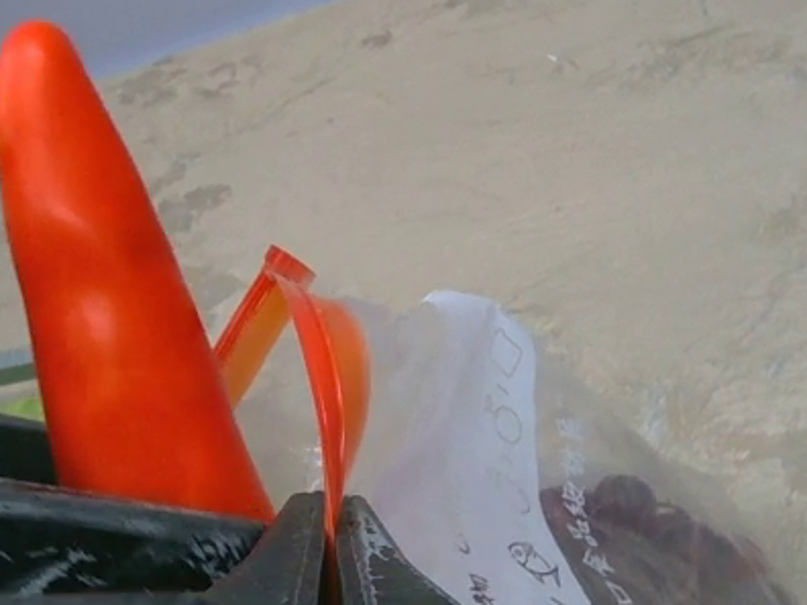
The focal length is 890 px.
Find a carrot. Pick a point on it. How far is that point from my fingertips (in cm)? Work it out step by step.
Where the fingertips would meet: at (329, 513), depth ≈ 14.6 cm
Carrot: at (133, 390), depth ≈ 15.1 cm
Ahead = object depth − fingertip depth = 15.1 − 14.6 = 0.5 cm
Right of the fingertips ≈ -3.3 cm
Down from the fingertips ≈ -2.0 cm
Total distance = √(ahead² + right² + down²) = √(0.5² + (-3.3)² + (-2.0)²) = 3.9 cm
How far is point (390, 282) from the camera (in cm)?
47.7
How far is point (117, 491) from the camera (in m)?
0.15
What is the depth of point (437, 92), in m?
0.56
